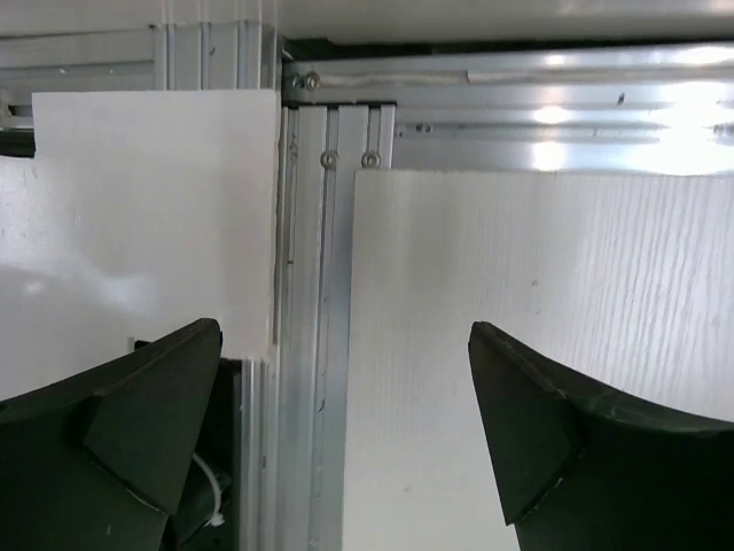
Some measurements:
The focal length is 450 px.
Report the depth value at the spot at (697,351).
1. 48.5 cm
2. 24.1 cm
2

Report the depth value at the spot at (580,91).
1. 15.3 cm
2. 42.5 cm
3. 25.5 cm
3

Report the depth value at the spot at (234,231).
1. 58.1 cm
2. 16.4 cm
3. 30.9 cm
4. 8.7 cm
3

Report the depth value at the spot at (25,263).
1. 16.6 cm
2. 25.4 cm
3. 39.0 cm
3

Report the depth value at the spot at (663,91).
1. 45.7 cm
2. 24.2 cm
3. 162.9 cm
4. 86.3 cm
2

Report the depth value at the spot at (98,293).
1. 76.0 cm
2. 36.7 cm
2

